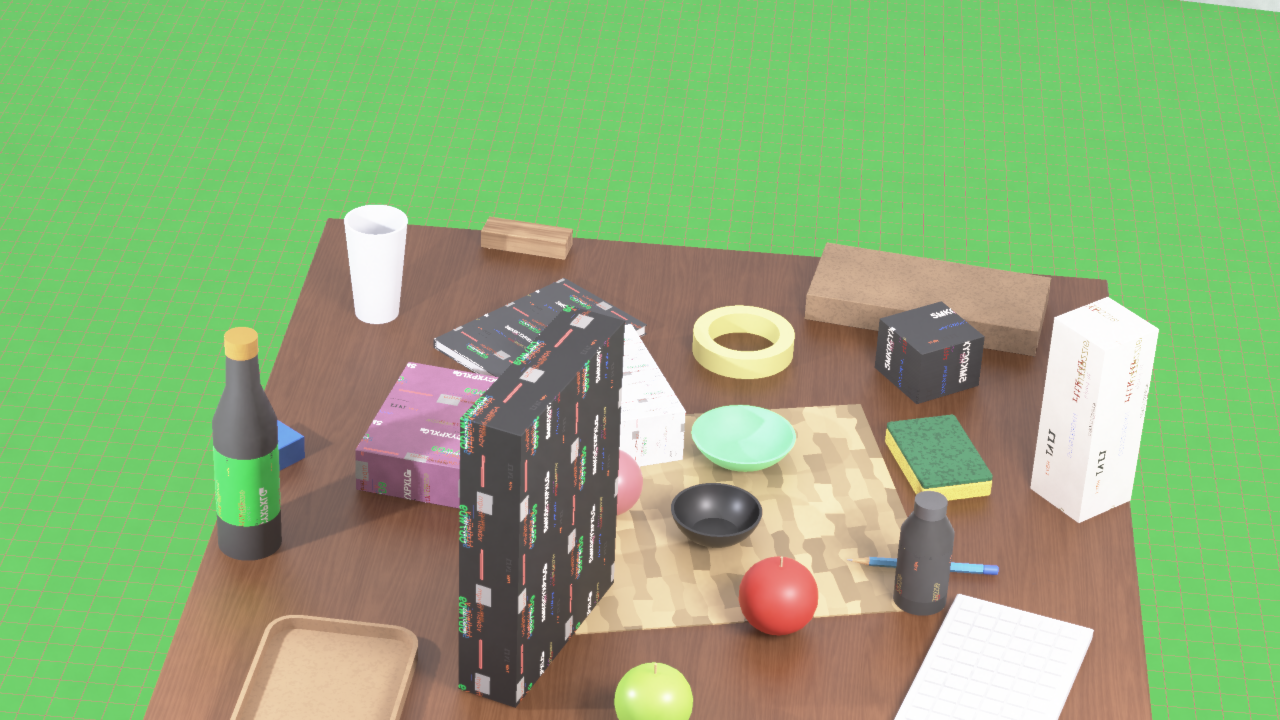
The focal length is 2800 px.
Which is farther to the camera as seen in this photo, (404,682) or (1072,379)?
(1072,379)

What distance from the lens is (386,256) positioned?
9.631ft

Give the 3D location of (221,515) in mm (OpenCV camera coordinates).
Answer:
(-391, 145, 2611)

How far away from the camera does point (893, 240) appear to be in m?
4.582

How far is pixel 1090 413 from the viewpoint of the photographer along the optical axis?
8.748 ft

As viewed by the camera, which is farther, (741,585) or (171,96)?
(171,96)

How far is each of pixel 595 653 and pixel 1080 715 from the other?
1.434ft

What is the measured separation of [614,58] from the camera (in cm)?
509.8

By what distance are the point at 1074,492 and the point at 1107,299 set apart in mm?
191

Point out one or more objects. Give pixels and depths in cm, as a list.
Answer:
- bowl [716, 514]: 270.6 cm
- sponge [938, 457]: 277.4 cm

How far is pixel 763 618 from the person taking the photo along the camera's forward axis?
2528 mm

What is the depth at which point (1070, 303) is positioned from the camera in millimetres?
3079

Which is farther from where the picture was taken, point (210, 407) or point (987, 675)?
point (210, 407)

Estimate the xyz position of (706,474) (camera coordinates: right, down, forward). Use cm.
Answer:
(6.6, 11.3, 277.3)

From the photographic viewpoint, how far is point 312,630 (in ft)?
8.327

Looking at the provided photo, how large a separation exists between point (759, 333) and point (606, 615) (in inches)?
20.50

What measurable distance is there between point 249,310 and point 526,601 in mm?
1993

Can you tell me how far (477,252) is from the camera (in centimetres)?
312.0
